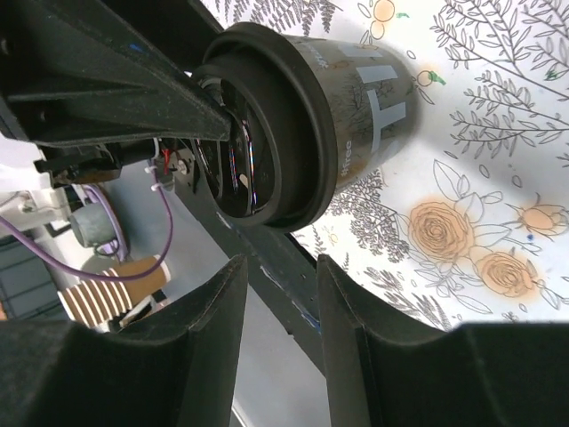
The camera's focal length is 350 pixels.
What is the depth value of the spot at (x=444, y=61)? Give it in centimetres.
17.2 cm
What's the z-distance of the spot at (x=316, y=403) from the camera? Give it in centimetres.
42.2 cm
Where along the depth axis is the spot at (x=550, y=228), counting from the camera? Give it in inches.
6.5 in
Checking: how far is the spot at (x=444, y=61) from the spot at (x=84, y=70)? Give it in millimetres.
161 mm
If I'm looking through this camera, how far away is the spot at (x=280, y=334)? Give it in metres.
0.424 m
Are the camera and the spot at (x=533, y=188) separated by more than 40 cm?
no
